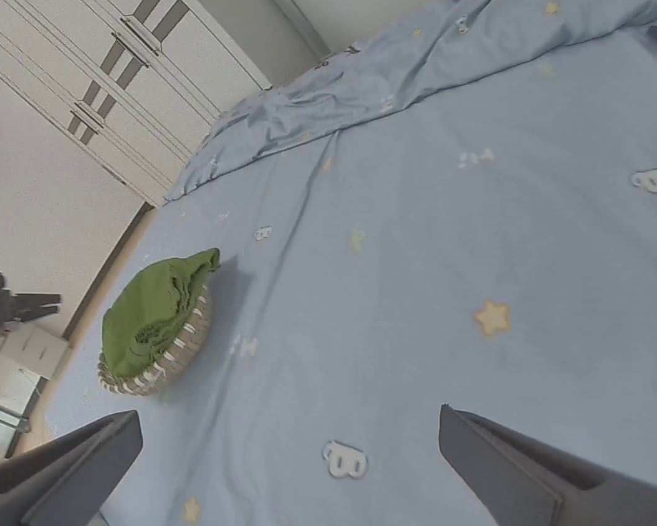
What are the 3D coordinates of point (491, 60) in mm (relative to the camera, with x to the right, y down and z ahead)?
(307, -362, 504)

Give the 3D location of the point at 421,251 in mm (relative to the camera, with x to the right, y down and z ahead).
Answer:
(115, -14, 394)

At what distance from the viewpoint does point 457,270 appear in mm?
352

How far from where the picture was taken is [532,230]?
32.5cm

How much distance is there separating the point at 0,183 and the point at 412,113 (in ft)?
11.725

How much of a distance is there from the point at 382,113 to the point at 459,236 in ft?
1.244

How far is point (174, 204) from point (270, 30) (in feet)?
3.063

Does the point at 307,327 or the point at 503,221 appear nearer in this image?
the point at 503,221

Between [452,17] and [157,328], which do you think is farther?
[452,17]

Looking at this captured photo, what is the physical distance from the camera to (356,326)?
384 millimetres

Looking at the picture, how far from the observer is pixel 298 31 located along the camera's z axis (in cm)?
146.2

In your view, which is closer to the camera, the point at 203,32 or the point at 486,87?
the point at 486,87

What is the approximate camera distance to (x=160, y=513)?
1.143 ft

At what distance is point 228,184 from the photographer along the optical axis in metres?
0.918

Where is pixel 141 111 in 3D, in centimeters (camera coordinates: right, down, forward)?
(-102.6, -85.2, 150.5)

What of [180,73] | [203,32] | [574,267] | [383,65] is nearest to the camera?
[574,267]

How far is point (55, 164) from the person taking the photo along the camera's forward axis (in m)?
2.459

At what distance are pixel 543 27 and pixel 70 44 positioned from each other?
1.983 m

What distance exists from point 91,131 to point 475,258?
7.853 ft

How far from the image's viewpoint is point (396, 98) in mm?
611

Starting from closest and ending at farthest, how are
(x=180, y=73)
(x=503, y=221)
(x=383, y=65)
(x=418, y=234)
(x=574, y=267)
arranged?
(x=574, y=267) < (x=503, y=221) < (x=418, y=234) < (x=383, y=65) < (x=180, y=73)

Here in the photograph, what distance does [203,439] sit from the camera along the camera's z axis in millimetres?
397

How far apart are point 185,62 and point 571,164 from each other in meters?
1.494
